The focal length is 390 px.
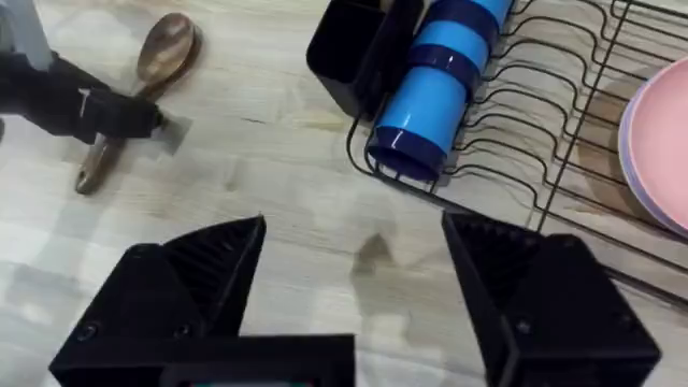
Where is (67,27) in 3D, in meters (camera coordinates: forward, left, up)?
(0.554, 0.397, 0.227)

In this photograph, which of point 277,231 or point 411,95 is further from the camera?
point 277,231

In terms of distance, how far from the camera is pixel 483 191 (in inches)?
16.32

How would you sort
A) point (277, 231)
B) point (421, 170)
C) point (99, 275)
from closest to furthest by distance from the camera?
point (421, 170) < point (277, 231) < point (99, 275)

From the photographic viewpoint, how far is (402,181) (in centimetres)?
43.2

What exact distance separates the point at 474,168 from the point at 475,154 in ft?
0.050

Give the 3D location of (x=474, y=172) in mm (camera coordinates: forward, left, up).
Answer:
(420, -134, 16)

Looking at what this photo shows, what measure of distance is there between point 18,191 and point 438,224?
0.542 meters

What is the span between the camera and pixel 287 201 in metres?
0.452

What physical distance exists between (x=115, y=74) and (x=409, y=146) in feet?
1.391

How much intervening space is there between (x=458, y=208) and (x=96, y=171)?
442mm

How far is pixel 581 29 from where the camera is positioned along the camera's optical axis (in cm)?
42.1

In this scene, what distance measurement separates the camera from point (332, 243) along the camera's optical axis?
0.434 metres

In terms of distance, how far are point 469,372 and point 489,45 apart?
318 mm

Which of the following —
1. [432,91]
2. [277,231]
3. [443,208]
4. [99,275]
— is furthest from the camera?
[99,275]

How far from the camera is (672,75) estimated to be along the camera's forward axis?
35.5 cm

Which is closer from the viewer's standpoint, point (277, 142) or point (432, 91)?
point (432, 91)

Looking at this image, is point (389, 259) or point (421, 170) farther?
point (389, 259)

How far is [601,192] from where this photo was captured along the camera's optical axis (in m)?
0.393

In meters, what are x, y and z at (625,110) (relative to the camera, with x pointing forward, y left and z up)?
(0.360, -0.254, 0.072)

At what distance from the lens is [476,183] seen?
1.369 feet

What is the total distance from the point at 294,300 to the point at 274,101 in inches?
9.24

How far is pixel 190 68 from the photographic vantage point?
0.506m
